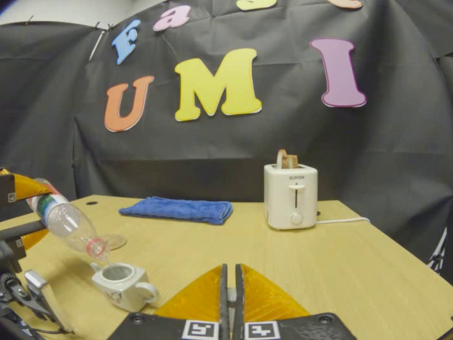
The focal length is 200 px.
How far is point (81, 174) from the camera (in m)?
0.938
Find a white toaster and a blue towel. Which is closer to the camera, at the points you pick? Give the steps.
White toaster: at (291, 183), depth ≈ 44.3 cm
Blue towel: at (197, 210), depth ≈ 58.6 cm
Compare the depths: 44.3 < 58.6
Answer: white toaster
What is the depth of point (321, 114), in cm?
58.6
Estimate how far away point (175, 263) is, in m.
0.324
